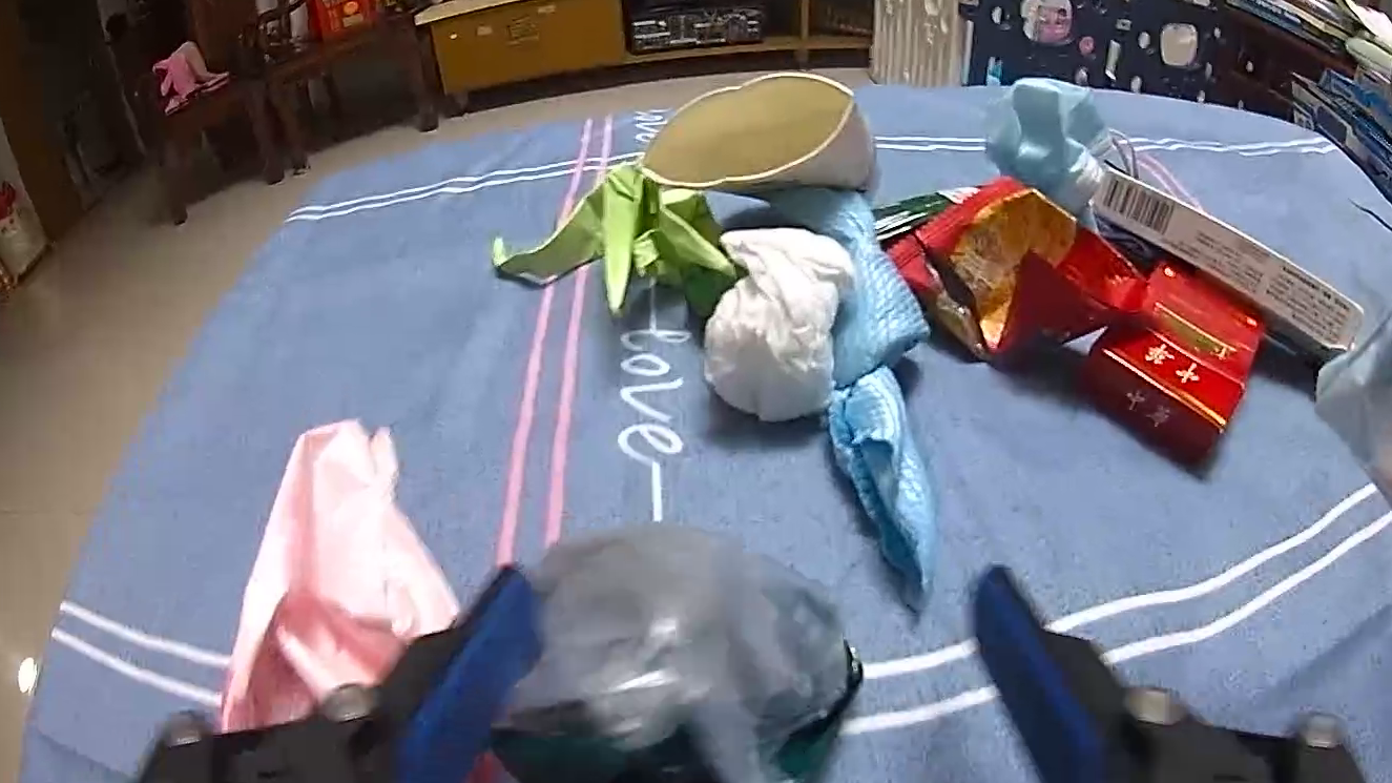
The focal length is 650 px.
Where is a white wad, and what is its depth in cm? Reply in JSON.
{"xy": [777, 334], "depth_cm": 18.2}
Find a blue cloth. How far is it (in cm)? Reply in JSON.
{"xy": [883, 466], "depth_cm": 16.9}
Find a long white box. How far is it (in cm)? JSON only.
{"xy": [1219, 245], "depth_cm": 21.3}
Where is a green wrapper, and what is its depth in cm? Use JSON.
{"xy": [641, 234], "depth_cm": 23.7}
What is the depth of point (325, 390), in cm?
22.6
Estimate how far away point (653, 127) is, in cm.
39.3
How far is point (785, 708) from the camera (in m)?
0.107
